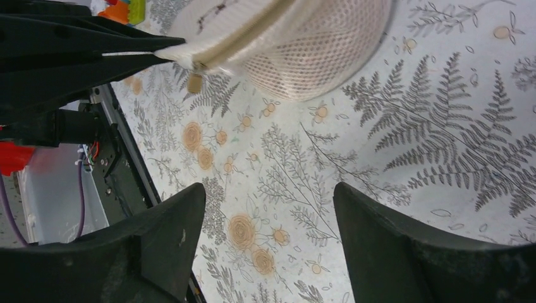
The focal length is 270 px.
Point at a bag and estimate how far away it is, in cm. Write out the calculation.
Pixel: (310, 61)
Endpoints: (158, 50), (373, 50)
Apparent size = 373 - 158 = 215 px
Actual size: about 17.5 cm
Depth = focal length * actual size / apparent size = 270 * 17.5 / 215 = 22.0 cm
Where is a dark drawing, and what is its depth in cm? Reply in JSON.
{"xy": [425, 121], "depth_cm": 21.0}
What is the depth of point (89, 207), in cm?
55.3
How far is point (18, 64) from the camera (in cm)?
16.2
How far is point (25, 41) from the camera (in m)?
0.157
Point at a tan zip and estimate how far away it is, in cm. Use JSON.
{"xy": [207, 59], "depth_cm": 17.3}
